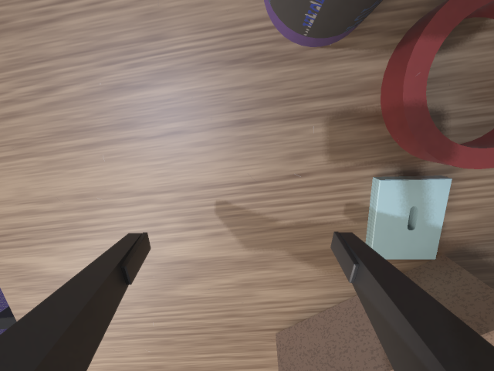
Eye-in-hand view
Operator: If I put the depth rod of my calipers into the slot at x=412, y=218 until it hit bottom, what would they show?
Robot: 0.7 cm.
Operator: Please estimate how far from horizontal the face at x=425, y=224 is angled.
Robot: 0 deg.
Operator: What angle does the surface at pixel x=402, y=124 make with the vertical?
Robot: 0 deg.
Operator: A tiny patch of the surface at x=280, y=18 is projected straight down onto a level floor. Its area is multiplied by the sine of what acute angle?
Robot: 1 deg.
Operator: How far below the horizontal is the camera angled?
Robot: 75 deg.
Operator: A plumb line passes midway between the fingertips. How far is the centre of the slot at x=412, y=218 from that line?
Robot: 11.8 cm.
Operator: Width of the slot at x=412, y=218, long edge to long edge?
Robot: 0.6 cm.
